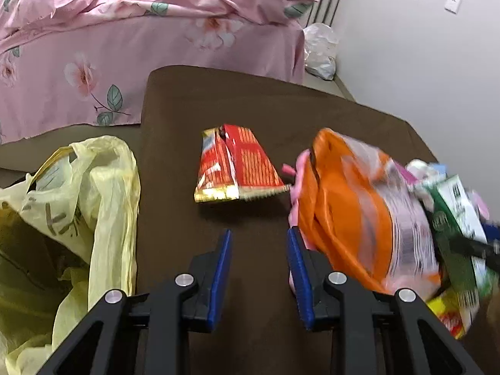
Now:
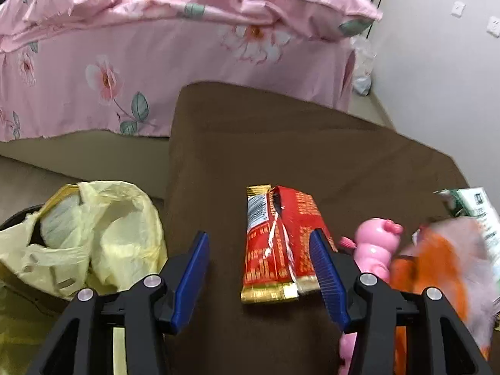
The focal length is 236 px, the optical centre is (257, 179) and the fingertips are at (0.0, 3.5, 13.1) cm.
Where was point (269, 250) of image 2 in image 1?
[216, 164]
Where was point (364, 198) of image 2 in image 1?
[309, 143]
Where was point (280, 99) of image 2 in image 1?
[237, 74]
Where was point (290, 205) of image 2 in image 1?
[233, 135]
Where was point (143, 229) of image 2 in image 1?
[122, 163]
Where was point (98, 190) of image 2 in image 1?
[86, 145]
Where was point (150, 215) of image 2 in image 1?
[127, 155]
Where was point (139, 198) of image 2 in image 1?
[119, 146]
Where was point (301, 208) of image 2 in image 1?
[241, 137]
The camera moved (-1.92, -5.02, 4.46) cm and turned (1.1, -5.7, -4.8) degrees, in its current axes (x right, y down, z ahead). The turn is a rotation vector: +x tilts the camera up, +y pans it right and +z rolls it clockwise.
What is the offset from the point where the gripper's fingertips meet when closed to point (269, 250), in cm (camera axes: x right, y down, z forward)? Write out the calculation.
In image 1: (216, 164)
Lens distortion: small
Without the rotation = (216, 164) rotated by (-1.1, 5.7, 4.8) degrees = (241, 166)
Disparity in y = 166 - 250 = -84 px
Pixels from centre = 166 - 179 = -13 px
Depth = (focal length * move down - pixels from centre * move ahead) / disparity = (236 * (-5.02) - (-13) * 4.46) / (-84) = (-1184.72 - (-57.98)) / (-84) = -1126.74 / (-84) = 13.4 cm
Right of the camera ~ 0.7 cm
Down from the camera ~ 4.2 cm
Offset = (right, down, depth) - fingertips = (0.7, 4.2, 13.4) - (0.0, 3.5, 13.1) = (0.7, 0.7, 0.3) cm
Between the fingers? yes
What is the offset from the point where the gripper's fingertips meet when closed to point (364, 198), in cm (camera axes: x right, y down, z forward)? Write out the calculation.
In image 1: (309, 143)
Lens distortion: small
Without the rotation = (309, 143) rotated by (-1.1, 5.7, 4.8) degrees = (337, 152)
Disparity in y = 152 - 198 = -46 px
Pixels from centre = 152 - 179 = -27 px
Depth = (focal length * move down - pixels from centre * move ahead) / disparity = (236 * (-5.02) - (-27) * 4.46) / (-46) = (-1184.72 - (-120.42)) / (-46) = -1064.3 / (-46) = 23.1 cm
Right of the camera ~ 11.3 cm
Down from the camera ~ 2.0 cm
Offset = (right, down, depth) - fingertips = (11.3, 2.0, 23.1) - (0.0, 3.5, 13.1) = (11.3, -1.5, 10.0) cm
Between the fingers? no
